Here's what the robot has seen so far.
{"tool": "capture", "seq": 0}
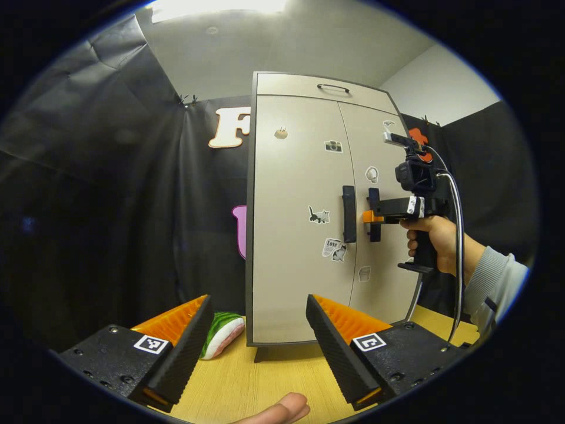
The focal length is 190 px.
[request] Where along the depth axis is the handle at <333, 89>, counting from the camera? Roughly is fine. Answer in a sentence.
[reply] The depth is 46 cm.
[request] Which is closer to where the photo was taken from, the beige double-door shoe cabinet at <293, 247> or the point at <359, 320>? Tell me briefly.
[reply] the point at <359, 320>
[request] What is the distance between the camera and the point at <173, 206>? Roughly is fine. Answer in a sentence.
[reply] The depth is 77 cm.
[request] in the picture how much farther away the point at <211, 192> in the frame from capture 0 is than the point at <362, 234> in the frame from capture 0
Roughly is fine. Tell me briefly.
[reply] Estimated 37 cm.
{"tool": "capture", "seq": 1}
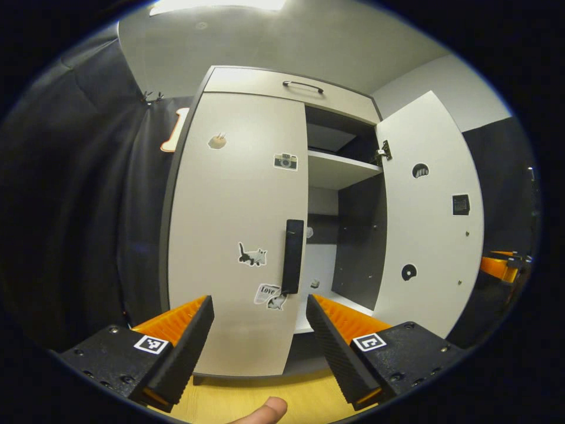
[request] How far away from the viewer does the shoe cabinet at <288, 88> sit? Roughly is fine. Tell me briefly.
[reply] Close to 37 cm.
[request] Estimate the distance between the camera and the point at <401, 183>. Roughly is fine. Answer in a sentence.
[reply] It's 37 cm away.
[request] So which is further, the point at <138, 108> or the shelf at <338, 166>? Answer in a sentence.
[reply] That would be the point at <138, 108>.
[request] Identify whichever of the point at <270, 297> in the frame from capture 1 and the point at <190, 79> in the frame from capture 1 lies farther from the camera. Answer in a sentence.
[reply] That's the point at <190, 79> in the frame from capture 1.
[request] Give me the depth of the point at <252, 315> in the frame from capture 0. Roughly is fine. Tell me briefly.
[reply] 38 cm.
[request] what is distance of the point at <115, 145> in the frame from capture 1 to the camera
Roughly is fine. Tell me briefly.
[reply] Looks like 48 cm.
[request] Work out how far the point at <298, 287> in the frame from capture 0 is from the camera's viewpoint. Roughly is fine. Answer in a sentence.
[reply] The point at <298, 287> in the frame from capture 0 sits about 40 cm away.
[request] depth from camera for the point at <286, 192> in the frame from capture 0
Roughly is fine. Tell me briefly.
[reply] Roughly 41 cm.
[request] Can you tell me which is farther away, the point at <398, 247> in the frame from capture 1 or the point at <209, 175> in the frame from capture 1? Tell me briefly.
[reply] The point at <398, 247> in the frame from capture 1.
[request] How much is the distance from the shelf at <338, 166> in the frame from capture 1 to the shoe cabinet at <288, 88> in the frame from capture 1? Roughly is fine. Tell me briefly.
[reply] About 26 cm, straight-line.
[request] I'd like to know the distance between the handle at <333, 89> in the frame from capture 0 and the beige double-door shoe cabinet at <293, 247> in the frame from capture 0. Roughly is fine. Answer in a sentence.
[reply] The distance is about 55 cm.
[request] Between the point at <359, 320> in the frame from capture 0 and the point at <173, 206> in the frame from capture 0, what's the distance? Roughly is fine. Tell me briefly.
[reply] 88 cm or so.
